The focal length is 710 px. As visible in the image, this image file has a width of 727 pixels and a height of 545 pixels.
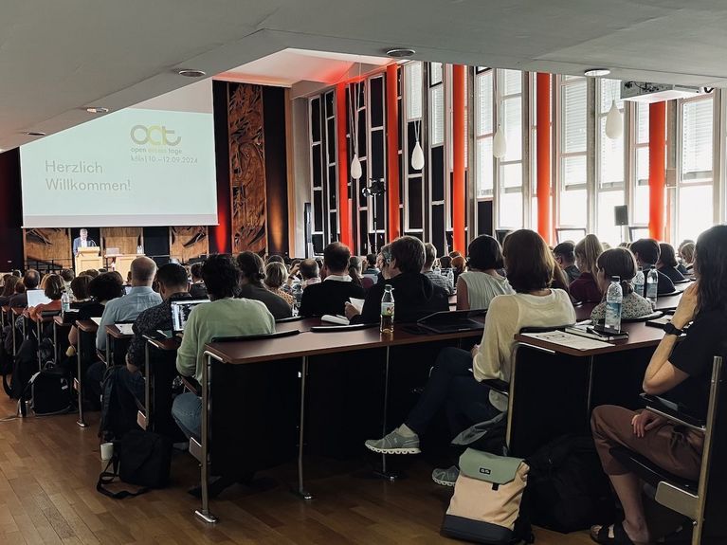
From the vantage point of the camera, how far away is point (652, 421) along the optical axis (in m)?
2.61

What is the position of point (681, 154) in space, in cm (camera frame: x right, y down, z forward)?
(419, -155, 932)

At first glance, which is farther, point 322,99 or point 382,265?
point 322,99

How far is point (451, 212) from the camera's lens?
13141mm

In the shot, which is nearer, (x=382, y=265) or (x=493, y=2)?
(x=493, y=2)

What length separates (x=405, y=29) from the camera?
11.8 ft

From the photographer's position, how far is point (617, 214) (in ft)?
30.2

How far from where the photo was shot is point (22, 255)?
14.8m

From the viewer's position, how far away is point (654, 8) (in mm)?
3258

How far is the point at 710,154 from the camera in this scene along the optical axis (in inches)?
354

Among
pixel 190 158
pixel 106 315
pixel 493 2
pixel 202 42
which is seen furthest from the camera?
pixel 190 158

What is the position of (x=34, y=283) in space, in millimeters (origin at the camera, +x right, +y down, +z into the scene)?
(-3085, 107, 6625)

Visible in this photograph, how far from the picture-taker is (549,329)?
308 centimetres

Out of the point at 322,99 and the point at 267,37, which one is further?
the point at 322,99

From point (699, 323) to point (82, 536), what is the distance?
2669 millimetres

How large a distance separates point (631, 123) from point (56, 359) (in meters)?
8.06

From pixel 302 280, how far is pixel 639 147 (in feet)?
19.0

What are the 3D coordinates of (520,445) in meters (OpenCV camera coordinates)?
(0.69, 0.76, 3.10)

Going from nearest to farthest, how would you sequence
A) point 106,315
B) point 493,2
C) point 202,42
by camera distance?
point 493,2
point 202,42
point 106,315

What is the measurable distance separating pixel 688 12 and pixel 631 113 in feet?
23.1

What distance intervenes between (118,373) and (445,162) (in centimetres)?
994

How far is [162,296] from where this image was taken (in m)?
4.27

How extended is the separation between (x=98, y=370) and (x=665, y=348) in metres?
3.78
